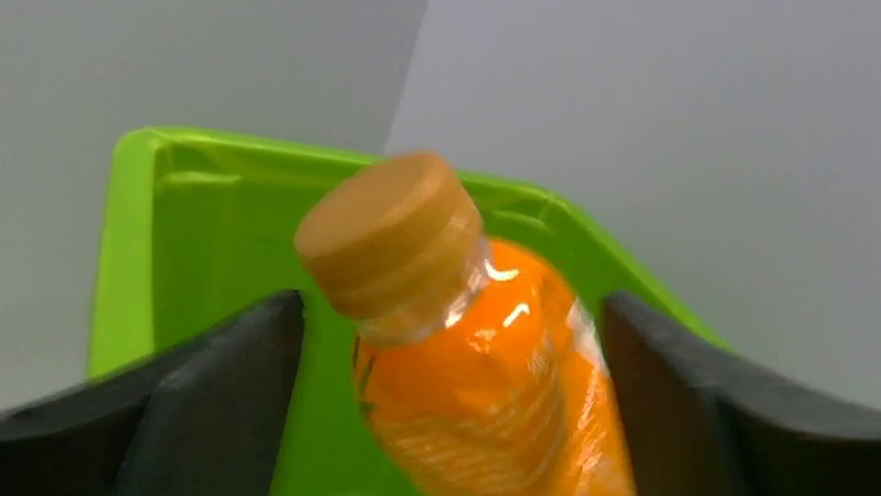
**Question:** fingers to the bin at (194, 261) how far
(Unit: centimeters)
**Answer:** approximately 24.5 centimeters

